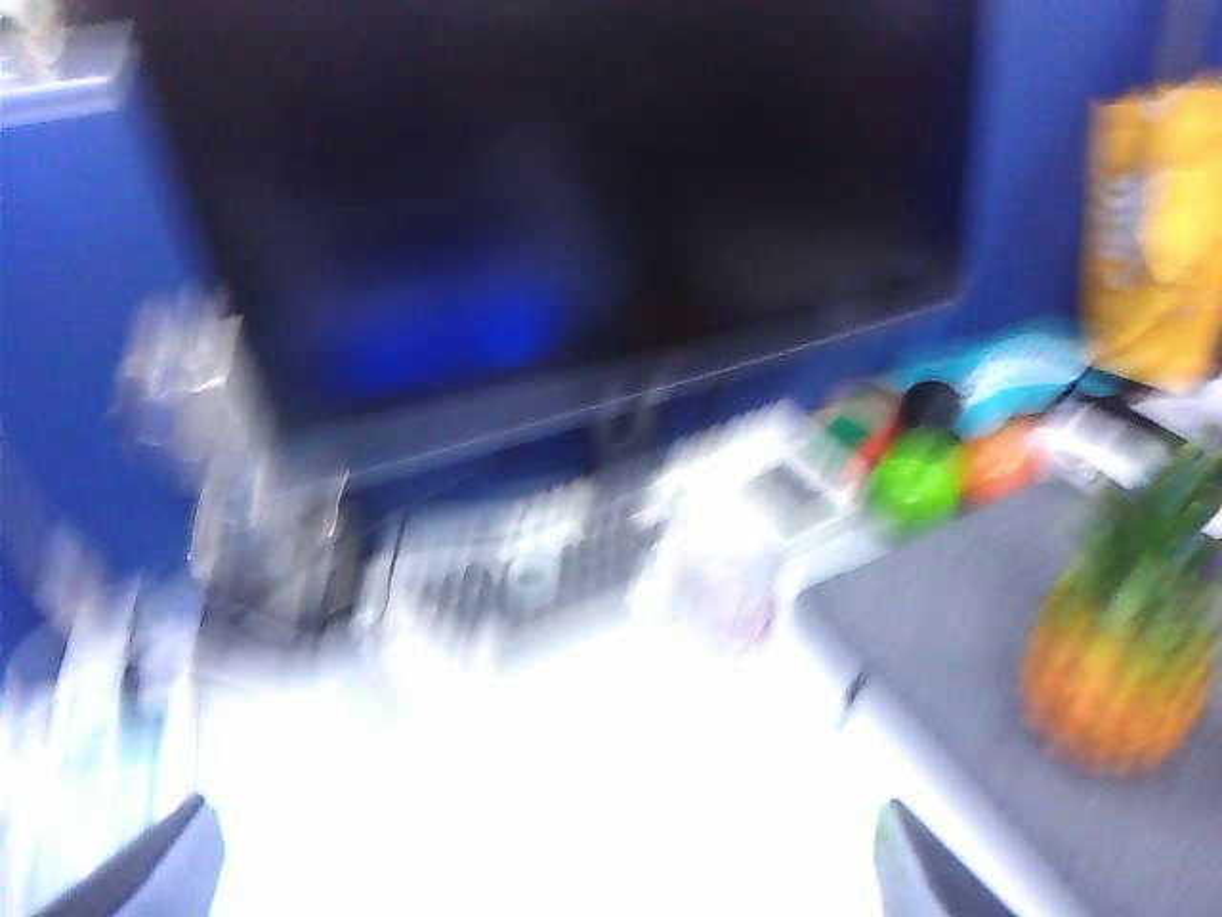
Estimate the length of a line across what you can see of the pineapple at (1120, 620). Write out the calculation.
Physical span: about 17.2 cm
Opposite edges: (1114, 773), (1125, 494)
Span in pixels = sqrt((1125 - 1114)^2 + (773 - 494)^2) = 279 px
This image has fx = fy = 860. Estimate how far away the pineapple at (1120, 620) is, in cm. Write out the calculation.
Distance from the camera = focal length * physical span / span in pixels = 860 * 17.2 / 279 = 53.0 cm
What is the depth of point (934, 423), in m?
0.818
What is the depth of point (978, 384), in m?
0.864
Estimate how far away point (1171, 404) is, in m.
0.808
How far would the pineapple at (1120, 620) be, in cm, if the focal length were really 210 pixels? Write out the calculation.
Distance from the camera = focal length * physical span / span in pixels = 210 * 17.2 / 279 = 12.9 cm
